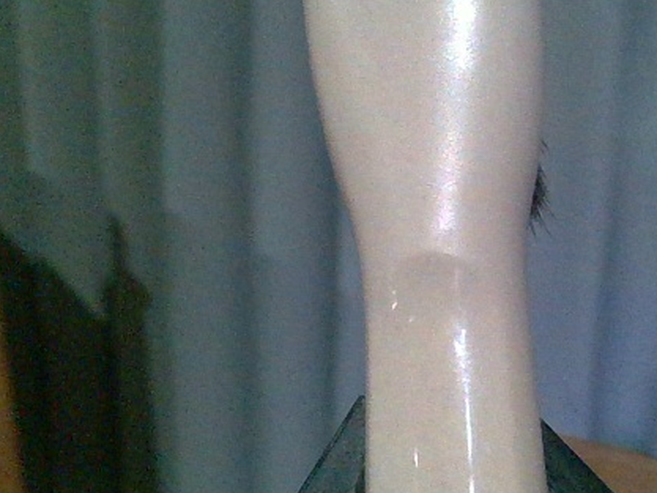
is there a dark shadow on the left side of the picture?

yes, there's a dark shadow over on the left.

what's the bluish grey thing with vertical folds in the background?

a curtain

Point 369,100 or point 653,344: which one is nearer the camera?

Point 369,100.

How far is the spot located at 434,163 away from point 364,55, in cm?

2.0cm.

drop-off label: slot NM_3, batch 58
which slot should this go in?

it should go in slot NM_3.

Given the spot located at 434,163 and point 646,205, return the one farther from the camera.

Point 646,205.

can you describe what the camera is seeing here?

a tall, pale, shiny object that narrows toward the bottom stands in the middle, blocking much of the view. behind it hangs a bluish grey curtain with vertical folds, and some dark bristly tufts poke out from behind its right side. there's a dark shadow on the left and a bit of brown surface at the lower right.

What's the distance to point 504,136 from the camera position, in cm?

8.7cm.

